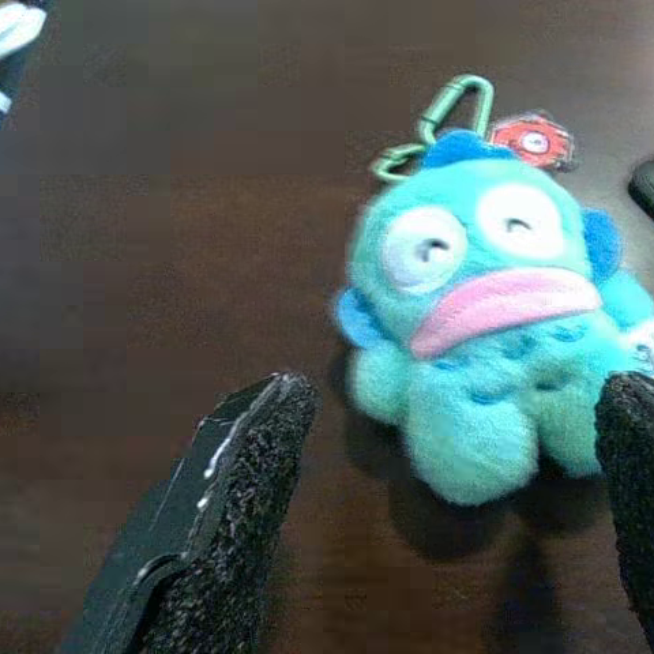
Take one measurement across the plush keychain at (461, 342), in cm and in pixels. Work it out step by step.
Actual size ≈ 7.7 cm
Edge pixels: (383, 421), (595, 209)
Size in the image = sqrt((595 - 383)^2 + (421 - 209)^2) = 300 px
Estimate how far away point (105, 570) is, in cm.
6.7
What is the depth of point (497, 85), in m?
0.225
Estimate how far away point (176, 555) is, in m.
0.065
